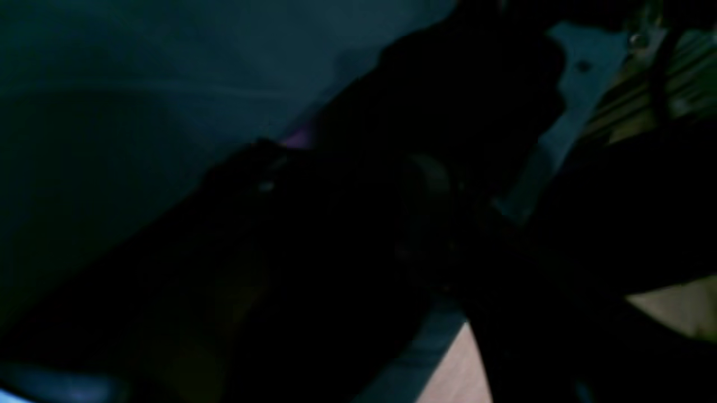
Out of point (226, 46) and point (22, 149), which one is the farther away?
=> point (226, 46)
From the camera's point of view, is point (244, 73) or point (98, 139) farther away?
=> point (244, 73)
Find the distance between point (56, 214) and point (195, 150). Use centimetres. Number only.
=> 7.5
distance from camera to point (165, 165), in centimetres? Number only.
=> 18.0
